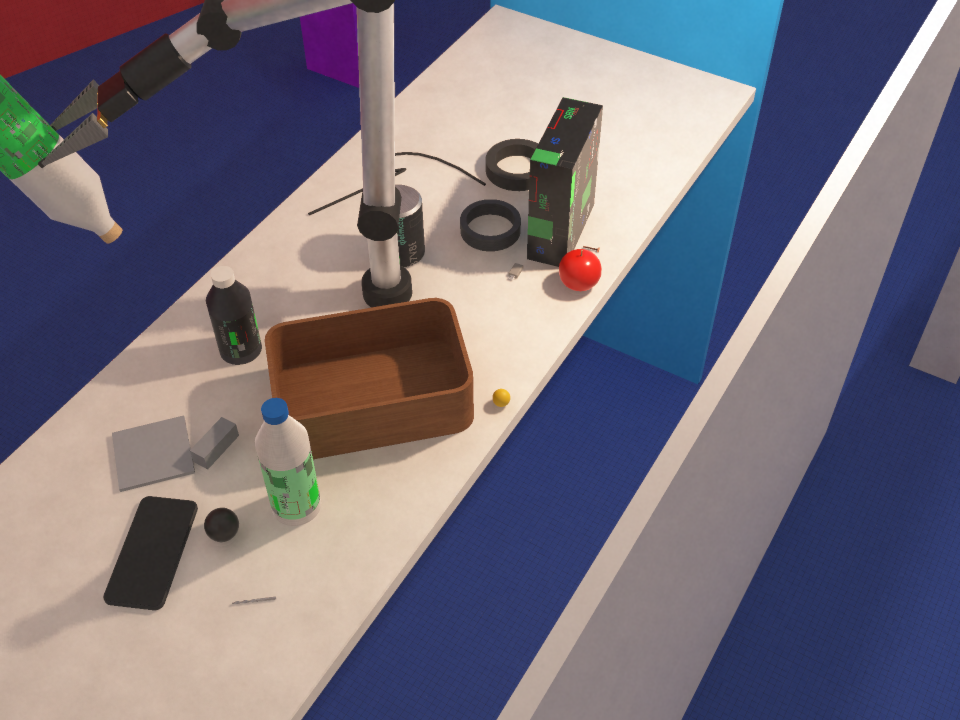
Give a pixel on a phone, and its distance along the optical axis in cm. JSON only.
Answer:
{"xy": [151, 553], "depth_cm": 139.6}

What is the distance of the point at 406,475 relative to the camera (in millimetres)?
1481

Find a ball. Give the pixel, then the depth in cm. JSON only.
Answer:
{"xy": [501, 397], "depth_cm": 153.7}

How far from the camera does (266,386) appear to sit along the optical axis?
1.583 meters

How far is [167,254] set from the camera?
2.956 m

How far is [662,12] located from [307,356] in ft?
3.116

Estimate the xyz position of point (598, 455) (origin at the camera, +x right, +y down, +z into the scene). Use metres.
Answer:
(0.264, 0.213, 2.520)

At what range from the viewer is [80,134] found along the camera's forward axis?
4.749 feet

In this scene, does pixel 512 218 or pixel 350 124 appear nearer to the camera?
pixel 512 218

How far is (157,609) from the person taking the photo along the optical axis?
135.2 centimetres

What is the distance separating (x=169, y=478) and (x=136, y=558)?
0.125 m

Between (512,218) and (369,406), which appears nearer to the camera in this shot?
(369,406)

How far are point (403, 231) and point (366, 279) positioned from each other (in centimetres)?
9.0

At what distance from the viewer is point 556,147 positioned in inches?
63.64

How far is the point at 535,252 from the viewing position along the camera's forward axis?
5.674 feet

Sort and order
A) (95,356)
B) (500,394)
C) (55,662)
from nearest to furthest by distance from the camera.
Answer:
(55,662) → (500,394) → (95,356)

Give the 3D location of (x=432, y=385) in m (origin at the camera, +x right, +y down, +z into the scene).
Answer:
(-0.066, 0.036, 1.578)

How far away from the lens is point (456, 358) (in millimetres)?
1583

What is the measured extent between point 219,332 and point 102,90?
355 millimetres
